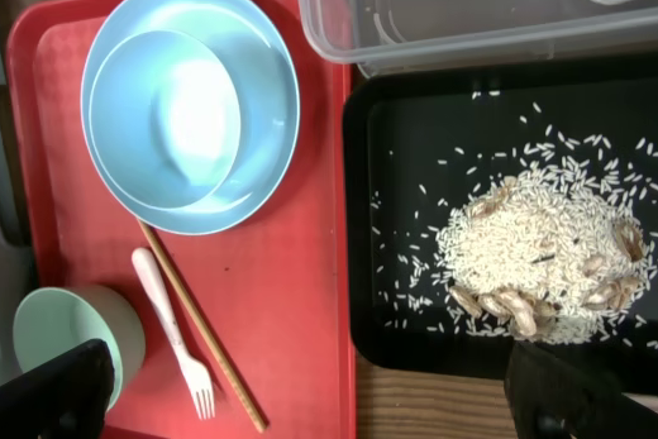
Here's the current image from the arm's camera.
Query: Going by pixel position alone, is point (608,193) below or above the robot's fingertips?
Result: Above
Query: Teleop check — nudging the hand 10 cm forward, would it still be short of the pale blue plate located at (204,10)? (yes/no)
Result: Yes
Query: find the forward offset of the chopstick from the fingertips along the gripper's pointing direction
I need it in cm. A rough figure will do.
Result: 23 cm
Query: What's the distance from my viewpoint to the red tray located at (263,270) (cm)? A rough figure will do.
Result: 33 cm
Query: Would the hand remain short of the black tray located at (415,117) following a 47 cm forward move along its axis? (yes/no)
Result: No
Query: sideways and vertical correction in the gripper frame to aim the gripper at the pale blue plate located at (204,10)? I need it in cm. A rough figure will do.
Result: 8 cm left and 8 cm up
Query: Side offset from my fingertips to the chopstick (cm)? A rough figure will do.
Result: 13 cm left
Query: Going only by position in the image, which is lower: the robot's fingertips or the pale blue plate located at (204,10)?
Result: The robot's fingertips
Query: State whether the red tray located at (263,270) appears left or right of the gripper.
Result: Left
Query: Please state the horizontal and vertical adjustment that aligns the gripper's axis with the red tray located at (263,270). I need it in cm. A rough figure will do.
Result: 4 cm left and 11 cm down
